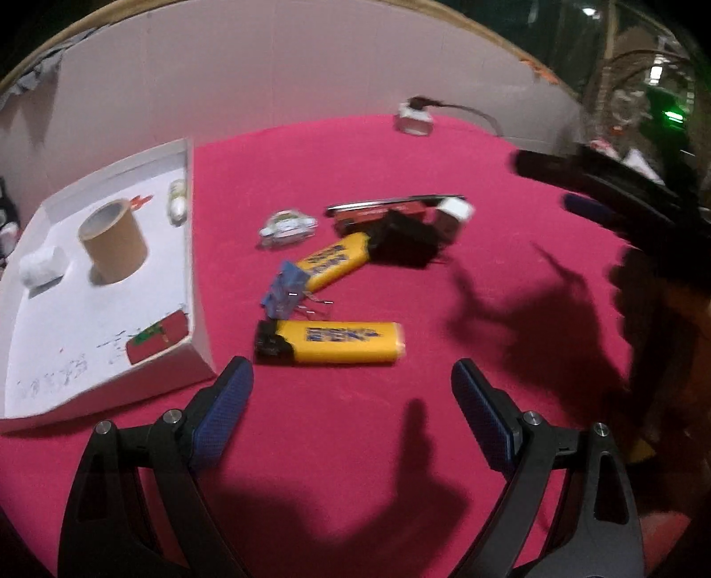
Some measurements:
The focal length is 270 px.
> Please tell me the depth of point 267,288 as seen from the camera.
17.4 cm.
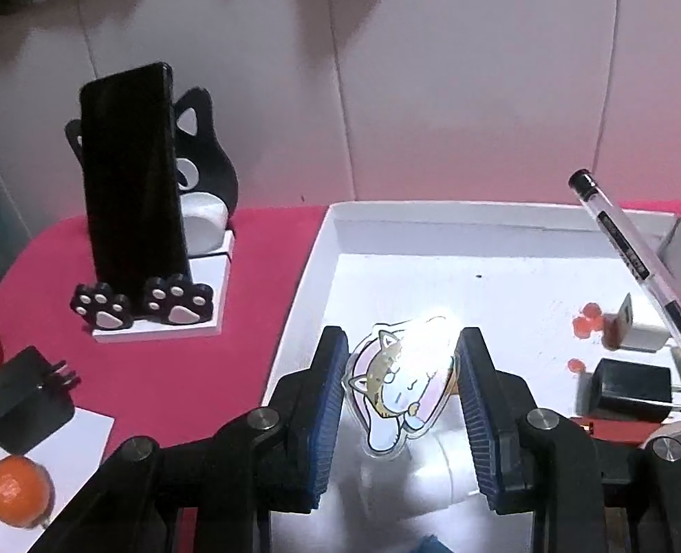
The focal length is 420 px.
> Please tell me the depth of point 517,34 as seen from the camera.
22.2 cm.
